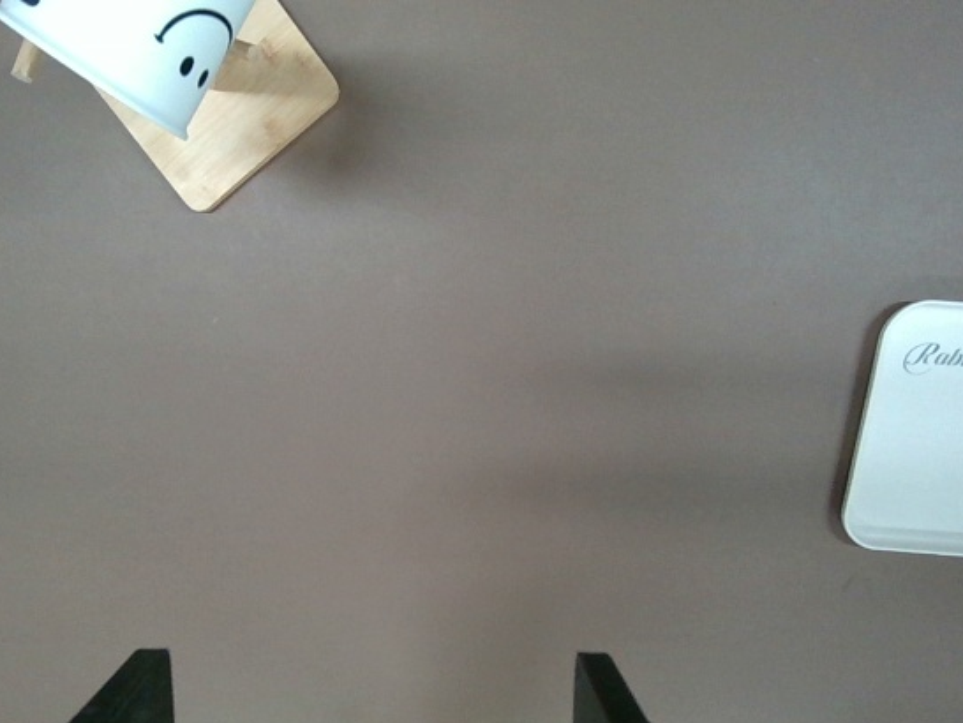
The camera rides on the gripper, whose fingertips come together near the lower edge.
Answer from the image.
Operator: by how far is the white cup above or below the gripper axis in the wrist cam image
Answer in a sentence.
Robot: The TCP, moving up or down in the tool frame to center on the white cup, needs to go 21.7 centimetres up.
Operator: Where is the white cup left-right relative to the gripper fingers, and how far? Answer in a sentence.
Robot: For the fingers to line up with the white cup, the hand should shift 10.6 centimetres to the left.
